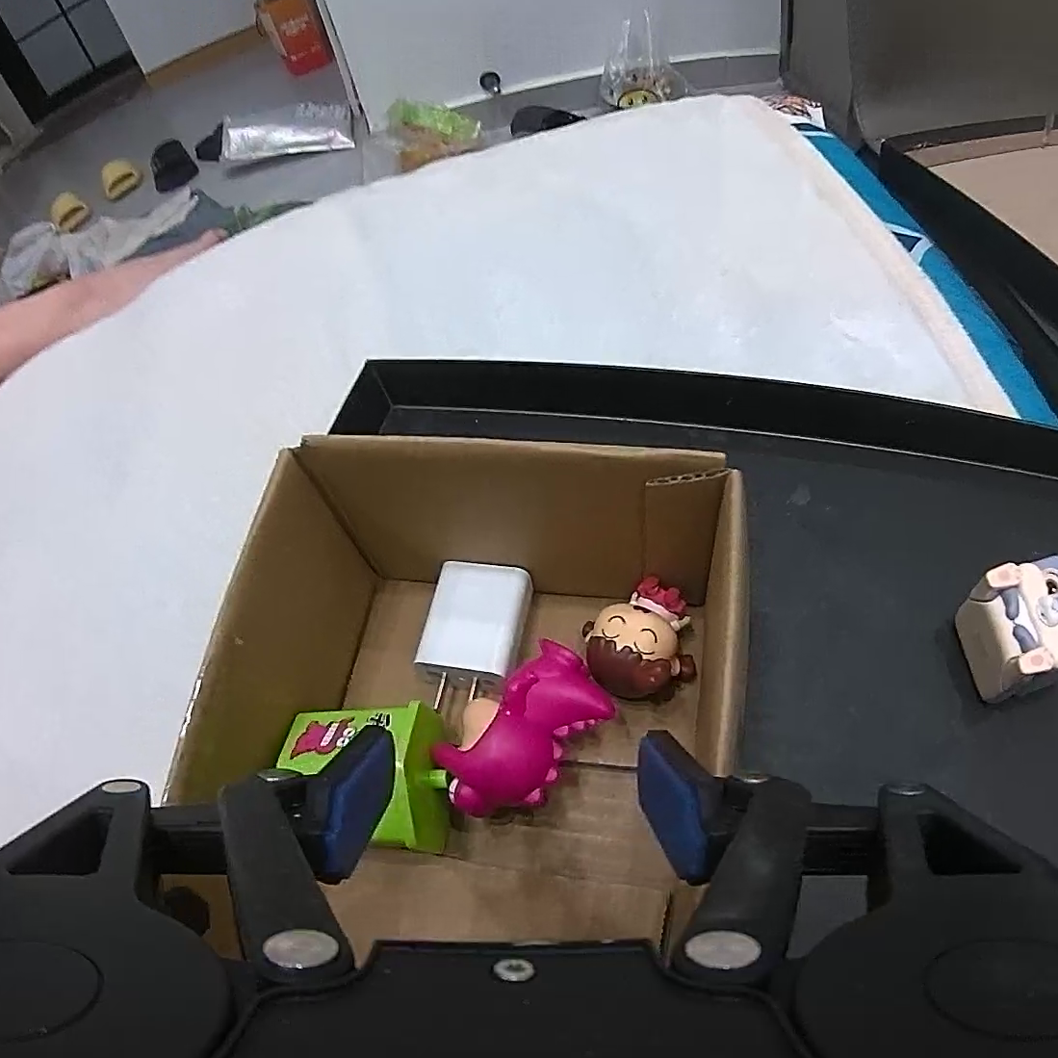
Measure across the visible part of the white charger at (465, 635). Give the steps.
Real size ≈ 3.9 cm
Edge pixels: (423, 625), (519, 648)
Size in the image = √((519 − 423)² + (648 − 625)²) = 99 px
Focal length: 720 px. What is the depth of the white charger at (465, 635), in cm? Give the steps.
Distance = focal length × real size ÷ size in the image = 720 × 3.9 ÷ 99 = 28.4 cm
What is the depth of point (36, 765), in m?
0.322
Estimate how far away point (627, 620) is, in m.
0.255
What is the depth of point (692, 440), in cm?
32.9
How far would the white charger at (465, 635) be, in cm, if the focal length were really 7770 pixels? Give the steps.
Distance = focal length × real size ÷ size in the image = 7770 × 3.9 ÷ 99 = 306.1 cm
